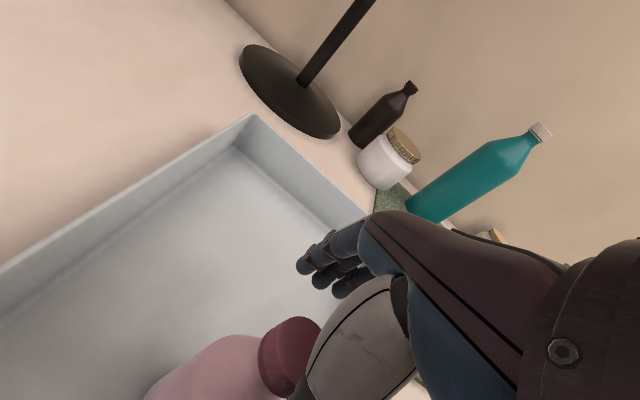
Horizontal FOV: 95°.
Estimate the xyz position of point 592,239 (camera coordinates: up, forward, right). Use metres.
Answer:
(-0.099, 0.732, 0.685)

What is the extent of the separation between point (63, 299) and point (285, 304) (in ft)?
0.538

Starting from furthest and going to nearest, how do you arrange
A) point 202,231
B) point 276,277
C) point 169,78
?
point 169,78
point 276,277
point 202,231

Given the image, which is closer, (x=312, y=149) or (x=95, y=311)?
(x=95, y=311)

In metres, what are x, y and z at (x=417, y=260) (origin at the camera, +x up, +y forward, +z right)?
(-0.015, 0.074, 0.025)

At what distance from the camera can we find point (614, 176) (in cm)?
64.9

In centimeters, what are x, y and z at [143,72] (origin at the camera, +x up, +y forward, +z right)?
(15.0, 34.2, -20.7)

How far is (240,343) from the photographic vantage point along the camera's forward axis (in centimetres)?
12.9

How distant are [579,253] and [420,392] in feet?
2.325

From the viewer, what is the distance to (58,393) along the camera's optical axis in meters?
0.152

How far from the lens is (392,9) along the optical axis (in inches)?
23.27

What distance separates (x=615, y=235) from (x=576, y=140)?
0.938 ft

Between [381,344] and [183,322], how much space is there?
189mm

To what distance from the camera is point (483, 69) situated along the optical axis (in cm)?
60.6

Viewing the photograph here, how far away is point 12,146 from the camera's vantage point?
8.17 inches

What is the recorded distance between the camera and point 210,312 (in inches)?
8.96

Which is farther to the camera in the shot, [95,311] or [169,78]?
[169,78]

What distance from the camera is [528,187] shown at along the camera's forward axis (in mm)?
705

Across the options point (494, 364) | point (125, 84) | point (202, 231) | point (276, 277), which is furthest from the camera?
point (125, 84)

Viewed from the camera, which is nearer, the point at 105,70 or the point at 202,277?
the point at 202,277

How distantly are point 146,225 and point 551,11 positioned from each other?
73.8cm

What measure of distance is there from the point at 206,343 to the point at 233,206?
0.137 meters

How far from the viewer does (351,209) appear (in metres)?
0.372
